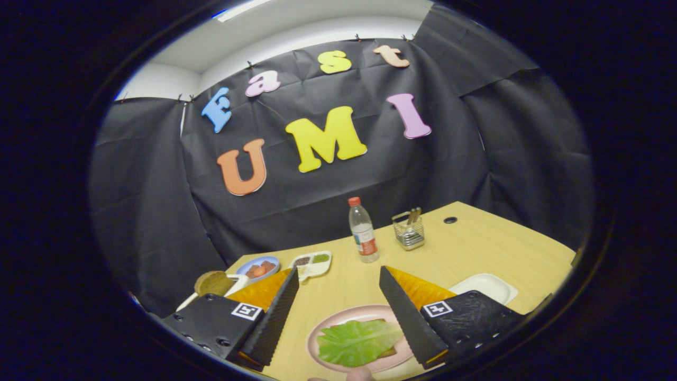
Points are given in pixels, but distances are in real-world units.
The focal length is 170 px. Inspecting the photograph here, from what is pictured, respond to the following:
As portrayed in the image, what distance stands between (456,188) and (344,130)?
72.0cm

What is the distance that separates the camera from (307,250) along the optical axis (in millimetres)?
696

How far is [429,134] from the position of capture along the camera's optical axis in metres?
0.792

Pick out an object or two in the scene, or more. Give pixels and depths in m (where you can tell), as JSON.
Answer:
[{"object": "white tray", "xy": [487, 287]}, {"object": "red cap", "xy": [355, 202], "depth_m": 0.466}, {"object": "pink plate", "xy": [318, 333]}, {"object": "wooden table", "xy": [475, 249], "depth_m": 0.331}, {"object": "green leaf", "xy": [356, 342]}, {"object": "wire caddy", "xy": [409, 231]}]

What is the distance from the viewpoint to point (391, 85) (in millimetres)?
756

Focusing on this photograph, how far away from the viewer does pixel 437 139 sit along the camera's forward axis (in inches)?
31.16

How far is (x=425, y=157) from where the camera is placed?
815 millimetres

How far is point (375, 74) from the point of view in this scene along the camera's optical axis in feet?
2.436

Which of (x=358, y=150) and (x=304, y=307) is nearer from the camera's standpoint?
(x=304, y=307)

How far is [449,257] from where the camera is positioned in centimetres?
35.7

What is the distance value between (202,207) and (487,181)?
1728 millimetres

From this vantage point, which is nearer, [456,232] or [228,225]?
[456,232]

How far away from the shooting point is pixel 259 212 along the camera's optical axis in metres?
0.824

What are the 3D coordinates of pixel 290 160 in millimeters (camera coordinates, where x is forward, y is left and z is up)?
(820, 267, 192)

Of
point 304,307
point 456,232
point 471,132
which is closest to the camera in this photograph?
point 304,307

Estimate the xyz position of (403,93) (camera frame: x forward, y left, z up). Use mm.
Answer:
(753, -338, 638)

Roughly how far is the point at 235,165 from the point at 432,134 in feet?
3.609

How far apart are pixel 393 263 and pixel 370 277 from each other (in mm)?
82
